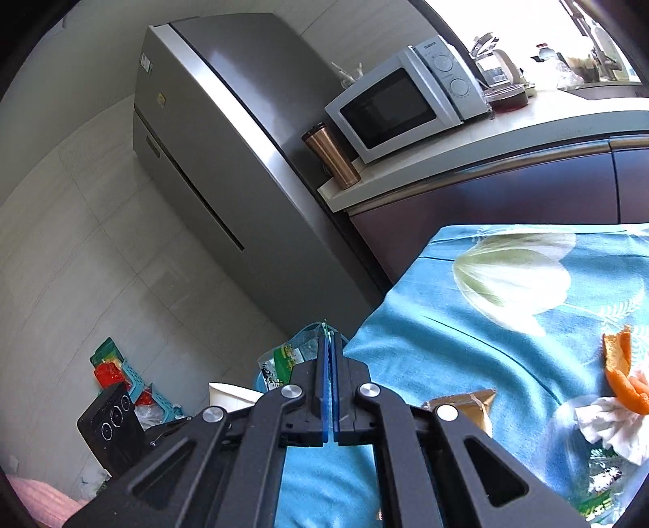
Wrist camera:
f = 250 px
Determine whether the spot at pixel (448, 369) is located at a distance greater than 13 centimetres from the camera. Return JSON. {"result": true}
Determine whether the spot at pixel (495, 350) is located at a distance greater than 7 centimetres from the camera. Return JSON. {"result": true}
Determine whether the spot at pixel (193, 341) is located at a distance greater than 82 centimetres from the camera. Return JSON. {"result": true}
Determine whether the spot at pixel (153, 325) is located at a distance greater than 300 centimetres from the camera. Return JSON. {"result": false}
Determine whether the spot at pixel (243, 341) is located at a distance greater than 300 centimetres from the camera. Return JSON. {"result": false}
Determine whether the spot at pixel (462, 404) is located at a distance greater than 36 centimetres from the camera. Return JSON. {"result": false}
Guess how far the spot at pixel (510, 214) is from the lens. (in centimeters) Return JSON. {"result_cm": 41.0}
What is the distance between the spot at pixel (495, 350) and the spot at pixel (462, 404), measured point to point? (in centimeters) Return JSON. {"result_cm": 5.8}
